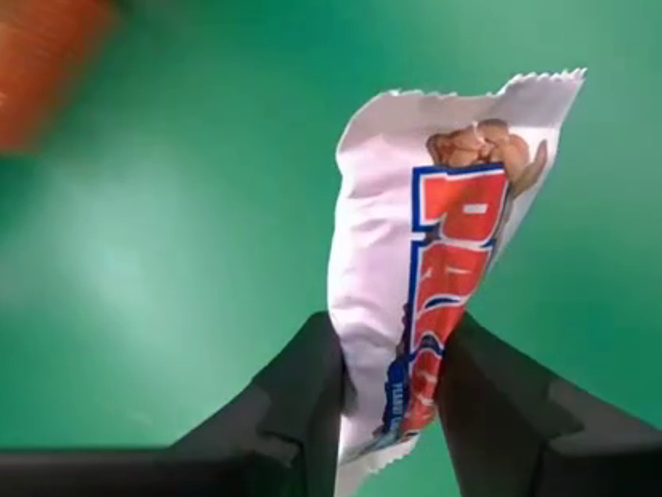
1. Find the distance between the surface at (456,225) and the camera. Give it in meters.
0.084
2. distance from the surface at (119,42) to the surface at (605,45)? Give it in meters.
0.262
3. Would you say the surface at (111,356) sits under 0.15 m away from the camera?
no
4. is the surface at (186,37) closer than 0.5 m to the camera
yes
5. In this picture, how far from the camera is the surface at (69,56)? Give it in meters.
0.309
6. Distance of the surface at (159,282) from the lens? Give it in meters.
0.279
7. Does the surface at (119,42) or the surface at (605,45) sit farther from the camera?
surface at (119,42)
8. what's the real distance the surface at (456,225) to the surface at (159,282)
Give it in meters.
0.227
